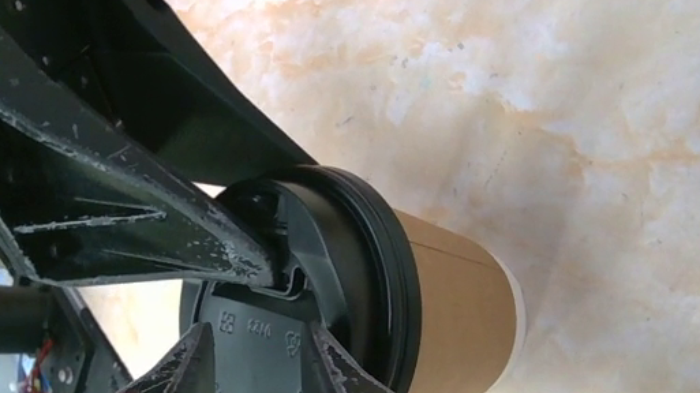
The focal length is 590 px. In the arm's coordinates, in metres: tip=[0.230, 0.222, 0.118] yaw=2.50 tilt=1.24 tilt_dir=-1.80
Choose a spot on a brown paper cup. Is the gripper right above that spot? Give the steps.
Brown paper cup: at (470, 291)
Going straight down, the gripper lands at: (488, 343)
Gap right in the image ≈ 0.021 m, after correcting for the viewing angle (in raw pixels, the point is left of the landing spot)
Gap up in the image ≈ 0.014 m
Image right, in the arm's axes = (cos(yaw), sin(yaw)) = (cos(2.50), sin(2.50)) = (-0.801, 0.598)
Image up, in the arm's axes = (-sin(yaw), cos(yaw)) = (-0.598, -0.801)
Move = gap right × image right + gap up × image up = 0.021 × (-0.801, 0.598) + 0.014 × (-0.598, -0.801) = (-0.025, 0.001) m
Goal = tip + move = (0.230, 0.222) + (-0.025, 0.001) = (0.205, 0.223) m
Length of the move = √((-0.025)² + 0.001²) = 0.025 m
Lined up (within 0.02 m)? 0.025 ≥ 0.02, so no
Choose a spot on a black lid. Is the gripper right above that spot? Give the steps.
Black lid: at (313, 209)
Going straight down, the gripper lands at: (488, 343)
Gap right in the image ≈ 0.010 m, after correcting for the viewing angle (in raw pixels, the point is left of the landing spot)
Gap up in the image ≈ 0.032 m
Image right, in the arm's axes = (cos(yaw), sin(yaw)) = (cos(2.50), sin(2.50)) = (-0.801, 0.598)
Image up, in the arm's axes = (-sin(yaw), cos(yaw)) = (-0.598, -0.801)
Move = gap right × image right + gap up × image up = 0.010 × (-0.801, 0.598) + 0.032 × (-0.598, -0.801) = (-0.027, -0.020) m
Goal = tip + move = (0.230, 0.222) + (-0.027, -0.020) = (0.203, 0.202) m
Length of the move = √((-0.027)² + (-0.020)²) = 0.034 m
Lined up (within 0.02 m)? 0.034 ≥ 0.02, so no
